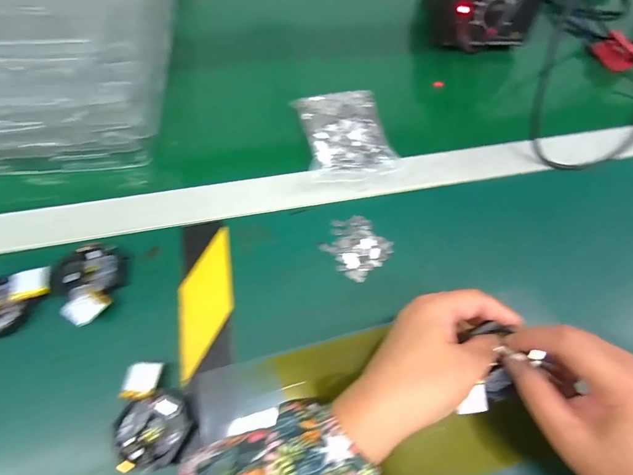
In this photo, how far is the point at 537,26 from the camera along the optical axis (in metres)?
0.532

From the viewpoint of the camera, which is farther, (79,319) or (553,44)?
(553,44)

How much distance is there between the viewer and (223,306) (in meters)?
0.312

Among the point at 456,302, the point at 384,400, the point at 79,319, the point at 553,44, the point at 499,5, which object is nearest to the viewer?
the point at 384,400

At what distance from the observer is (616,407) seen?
0.181 metres

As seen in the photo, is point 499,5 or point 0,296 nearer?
point 0,296

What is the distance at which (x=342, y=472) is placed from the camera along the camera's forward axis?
0.182 meters

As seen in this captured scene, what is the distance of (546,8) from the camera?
525 millimetres

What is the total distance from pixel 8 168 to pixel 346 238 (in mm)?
348

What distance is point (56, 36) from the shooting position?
39.1 centimetres

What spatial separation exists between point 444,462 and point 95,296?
55.1 centimetres

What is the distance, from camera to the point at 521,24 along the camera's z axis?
43.4 cm

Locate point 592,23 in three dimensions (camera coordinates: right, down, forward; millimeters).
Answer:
(389, -301, 466)

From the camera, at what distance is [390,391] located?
0.623 feet

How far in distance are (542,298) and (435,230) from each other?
0.805 ft

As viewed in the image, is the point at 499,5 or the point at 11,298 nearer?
the point at 11,298

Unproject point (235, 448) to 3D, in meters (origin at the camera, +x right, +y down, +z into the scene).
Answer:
(-0.047, 0.127, 0.219)

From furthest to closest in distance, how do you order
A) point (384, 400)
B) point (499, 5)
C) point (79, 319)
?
point (499, 5) → point (79, 319) → point (384, 400)

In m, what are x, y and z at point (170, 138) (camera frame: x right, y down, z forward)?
(-0.236, -0.162, 0.608)

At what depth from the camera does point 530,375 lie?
0.720ft

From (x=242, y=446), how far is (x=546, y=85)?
2.098 feet

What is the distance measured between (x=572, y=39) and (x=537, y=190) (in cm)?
23.5

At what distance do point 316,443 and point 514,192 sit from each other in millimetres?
586
